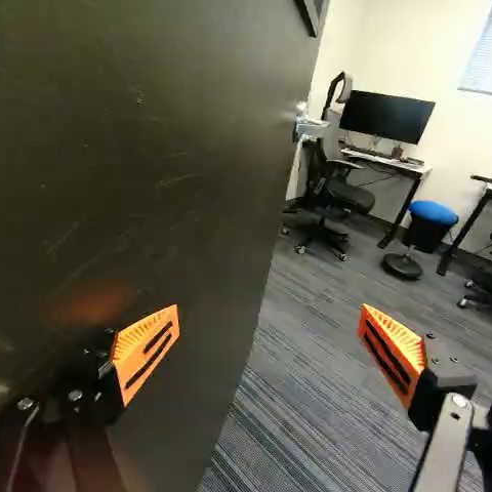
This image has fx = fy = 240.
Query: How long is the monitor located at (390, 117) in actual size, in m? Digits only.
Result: 0.79
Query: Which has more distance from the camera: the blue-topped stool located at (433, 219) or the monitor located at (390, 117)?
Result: monitor
